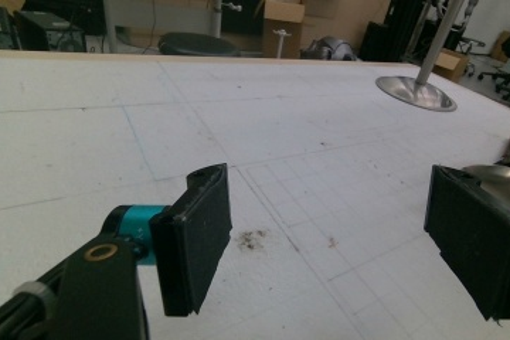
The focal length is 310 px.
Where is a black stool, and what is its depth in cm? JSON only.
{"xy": [179, 44], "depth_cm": 117.0}
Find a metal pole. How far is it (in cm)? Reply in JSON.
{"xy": [437, 40], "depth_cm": 50.6}
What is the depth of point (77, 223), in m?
0.184
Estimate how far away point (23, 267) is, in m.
0.156
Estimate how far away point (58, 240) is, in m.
0.172
